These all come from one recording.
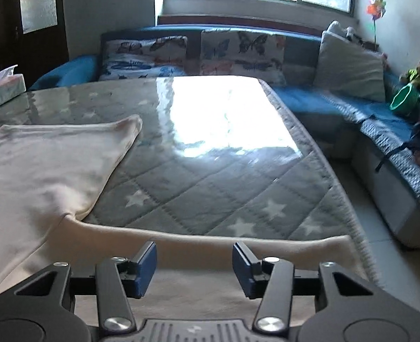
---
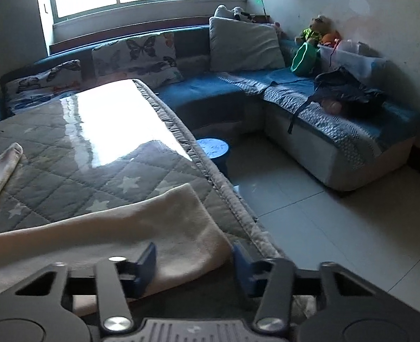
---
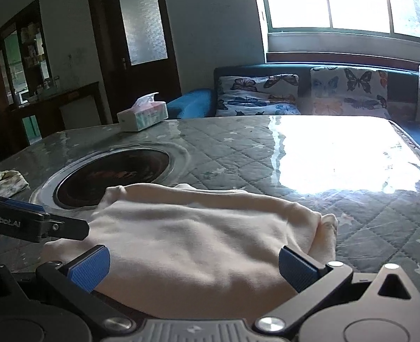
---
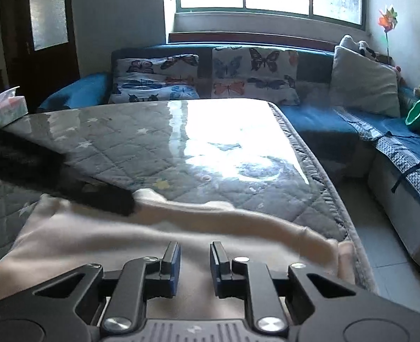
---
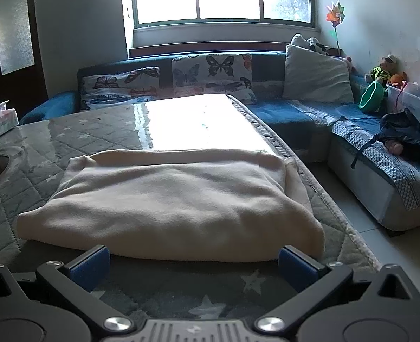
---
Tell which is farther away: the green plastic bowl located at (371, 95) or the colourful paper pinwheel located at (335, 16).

The colourful paper pinwheel.

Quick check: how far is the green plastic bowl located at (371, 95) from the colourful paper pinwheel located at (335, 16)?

About 0.94 meters.

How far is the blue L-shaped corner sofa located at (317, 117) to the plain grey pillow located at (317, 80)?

About 0.53 meters.

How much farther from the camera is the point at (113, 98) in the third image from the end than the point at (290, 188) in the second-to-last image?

2.29 meters.

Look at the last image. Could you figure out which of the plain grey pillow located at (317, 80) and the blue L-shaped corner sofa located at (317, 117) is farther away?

The plain grey pillow.

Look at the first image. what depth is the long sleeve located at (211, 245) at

About 0.18 meters.

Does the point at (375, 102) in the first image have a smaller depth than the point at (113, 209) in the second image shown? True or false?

False.

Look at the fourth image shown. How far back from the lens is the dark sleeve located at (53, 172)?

About 0.10 meters.

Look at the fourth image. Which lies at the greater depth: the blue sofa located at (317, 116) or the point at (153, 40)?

The point at (153, 40).

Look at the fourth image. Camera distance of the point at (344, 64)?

About 1.64 meters.

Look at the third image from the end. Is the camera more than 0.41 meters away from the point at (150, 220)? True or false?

False.

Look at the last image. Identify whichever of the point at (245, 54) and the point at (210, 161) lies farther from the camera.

The point at (245, 54).

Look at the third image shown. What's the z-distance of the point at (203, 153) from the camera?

About 0.49 meters.

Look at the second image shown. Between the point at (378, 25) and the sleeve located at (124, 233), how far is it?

About 1.87 meters.

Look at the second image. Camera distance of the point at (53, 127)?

About 0.40 meters.

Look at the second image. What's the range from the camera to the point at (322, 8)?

About 1.63 meters.

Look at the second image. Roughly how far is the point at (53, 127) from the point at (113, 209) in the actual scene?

About 0.31 meters.

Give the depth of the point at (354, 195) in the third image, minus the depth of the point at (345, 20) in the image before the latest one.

-1.92 meters.

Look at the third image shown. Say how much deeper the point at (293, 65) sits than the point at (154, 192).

About 1.49 meters.

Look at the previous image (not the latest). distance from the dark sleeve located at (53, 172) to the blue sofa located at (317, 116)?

About 1.59 meters.

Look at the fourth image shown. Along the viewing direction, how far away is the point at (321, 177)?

About 0.30 meters.

